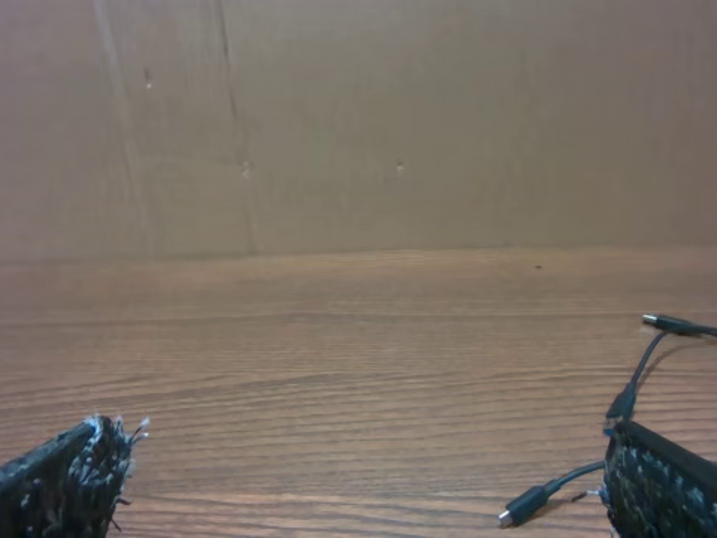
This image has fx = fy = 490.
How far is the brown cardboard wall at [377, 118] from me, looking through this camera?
About 22.7 in
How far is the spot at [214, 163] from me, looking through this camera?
About 24.1 in
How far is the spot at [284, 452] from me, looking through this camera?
About 13.4 in
